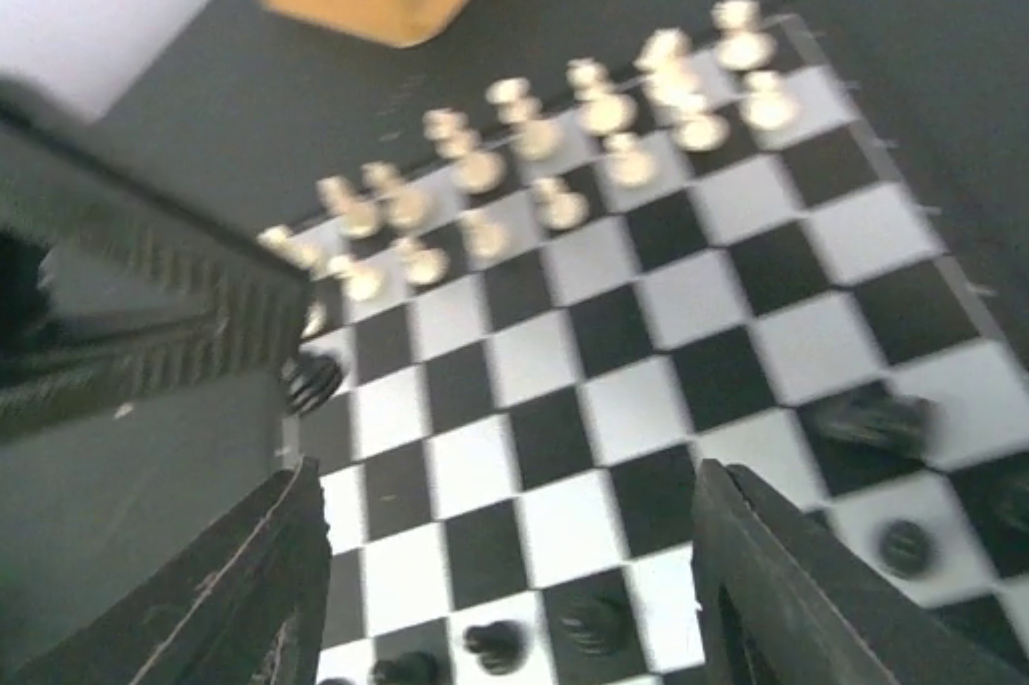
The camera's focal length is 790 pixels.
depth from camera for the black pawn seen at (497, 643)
24.6 centimeters
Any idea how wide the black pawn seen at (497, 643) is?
1.9 centimeters
